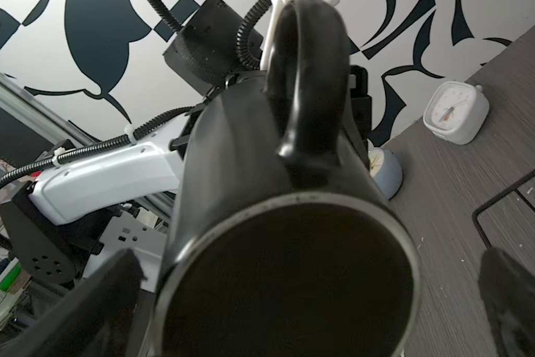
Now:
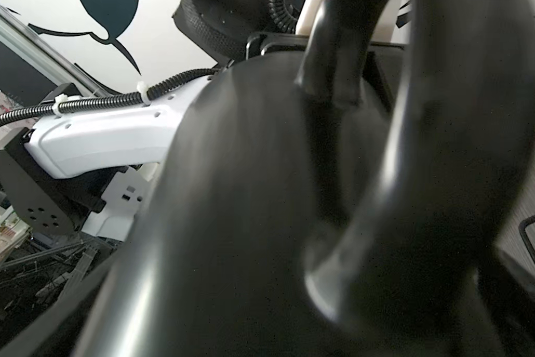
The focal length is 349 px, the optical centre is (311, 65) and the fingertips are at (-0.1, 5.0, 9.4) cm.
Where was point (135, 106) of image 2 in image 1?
[124, 147]
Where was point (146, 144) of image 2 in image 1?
[137, 178]
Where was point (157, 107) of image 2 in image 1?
[142, 144]
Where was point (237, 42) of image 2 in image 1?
[218, 75]
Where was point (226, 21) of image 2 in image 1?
[209, 59]
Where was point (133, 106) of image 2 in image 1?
[122, 147]
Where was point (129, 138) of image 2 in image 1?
[121, 175]
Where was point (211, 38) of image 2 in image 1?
[199, 70]
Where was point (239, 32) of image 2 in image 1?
[219, 67]
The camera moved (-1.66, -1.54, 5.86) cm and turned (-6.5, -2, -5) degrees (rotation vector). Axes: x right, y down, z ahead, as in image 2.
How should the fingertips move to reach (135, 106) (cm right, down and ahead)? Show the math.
Match in image 1: (124, 147)
Lens distortion: small, but non-square pixels can throw off triangulation
Depth ≈ 30.5 cm
Right of the camera ≈ -15.3 cm
Down from the camera ≈ 3.4 cm
From the fingertips = (right, down, depth) − fingertips = (-15.3, 3.4, 30.5) − (-0.1, 5.0, 9.4) = (-15.2, -1.6, 21.1) cm
Between the fingers? no
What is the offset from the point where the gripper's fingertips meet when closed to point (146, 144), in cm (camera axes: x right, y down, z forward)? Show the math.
Match in image 1: (137, 178)
Lens distortion: small, but non-square pixels can throw off triangulation
Depth ≈ 30.5 cm
Right of the camera ≈ -14.3 cm
Down from the camera ≈ 6.5 cm
From the fingertips = (right, down, depth) − fingertips = (-14.3, 6.5, 30.5) − (-0.1, 5.0, 9.4) = (-14.2, 1.5, 21.1) cm
Between the fingers? no
